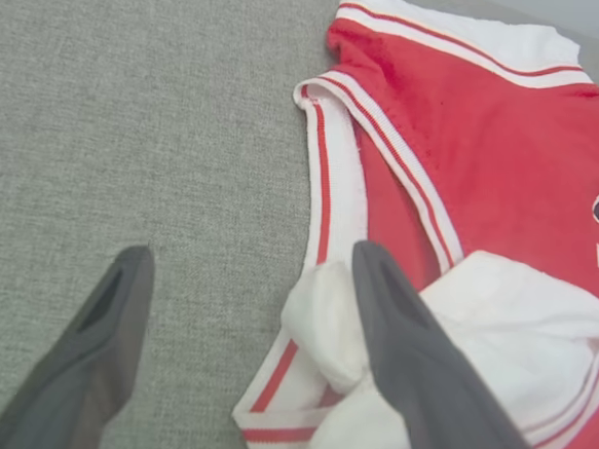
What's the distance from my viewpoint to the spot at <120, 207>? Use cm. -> Roughly 18.2 cm.
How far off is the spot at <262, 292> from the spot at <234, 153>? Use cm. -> Looks like 6.4 cm.
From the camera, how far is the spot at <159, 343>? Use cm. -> Estimated at 16.0 cm.
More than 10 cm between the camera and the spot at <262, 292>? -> yes
